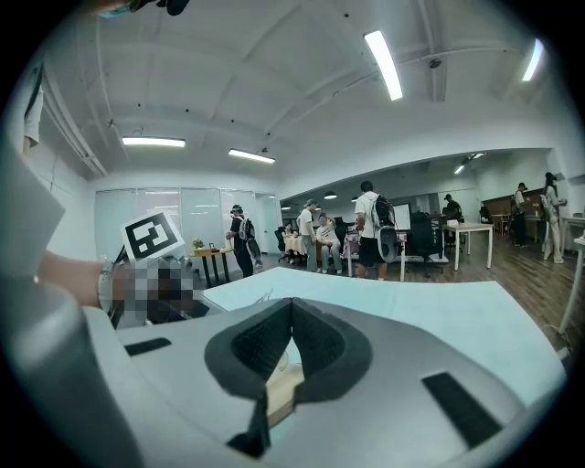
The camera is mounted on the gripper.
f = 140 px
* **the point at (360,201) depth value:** 1.7 m
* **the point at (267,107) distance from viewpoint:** 2.4 m
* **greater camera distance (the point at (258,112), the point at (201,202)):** the point at (201,202)
